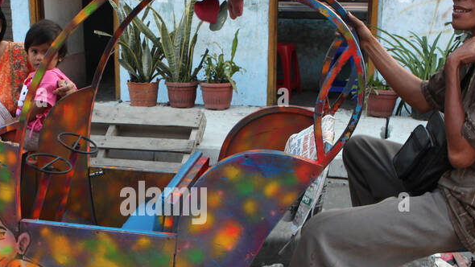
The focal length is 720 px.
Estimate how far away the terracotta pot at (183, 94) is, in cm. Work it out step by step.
Edge pixels: (165, 82), (198, 82)
Real size ≈ 30.3 cm
Size in the image = 198 - 165 = 33 px
Depth = focal length · real size / size in the image = 720 · 30.3 / 33 = 661.1 cm
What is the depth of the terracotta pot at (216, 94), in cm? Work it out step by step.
Edge pixels: (200, 88), (233, 88)
Real size ≈ 30.3 cm
Size in the image = 233 - 200 = 33 px
Depth = focal length · real size / size in the image = 720 · 30.3 / 33 = 661.1 cm
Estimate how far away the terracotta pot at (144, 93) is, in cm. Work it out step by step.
Edge pixels: (128, 89), (158, 89)
Real size ≈ 28.2 cm
Size in the image = 158 - 128 = 30 px
Depth = focal length · real size / size in the image = 720 · 28.2 / 30 = 676.8 cm
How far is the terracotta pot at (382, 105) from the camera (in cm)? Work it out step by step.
Edge pixels: (366, 104), (395, 103)
Real size ≈ 24.6 cm
Size in the image = √((395 - 366)² + (104 - 103)²) = 29 px
Depth = focal length · real size / size in the image = 720 · 24.6 / 29 = 610.8 cm
